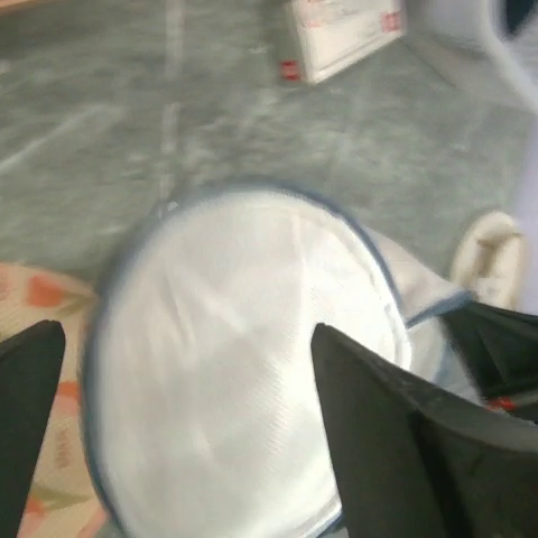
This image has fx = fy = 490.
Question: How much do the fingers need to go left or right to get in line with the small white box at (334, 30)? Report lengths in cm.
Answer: Maybe 8.9 cm to the right.

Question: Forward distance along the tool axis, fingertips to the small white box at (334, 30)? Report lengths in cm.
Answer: I'd say 24.6 cm.

